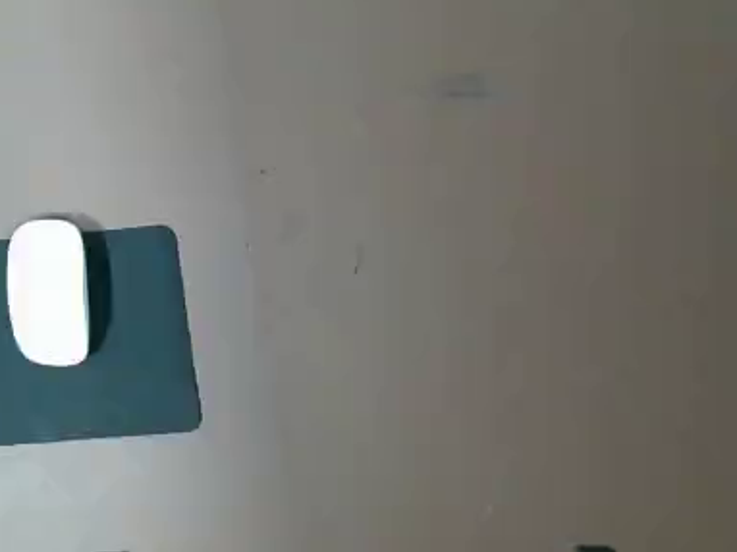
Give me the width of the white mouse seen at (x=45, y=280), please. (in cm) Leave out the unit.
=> 5.9
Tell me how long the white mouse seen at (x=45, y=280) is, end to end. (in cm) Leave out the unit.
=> 11.1
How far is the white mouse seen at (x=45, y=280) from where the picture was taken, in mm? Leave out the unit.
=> 556
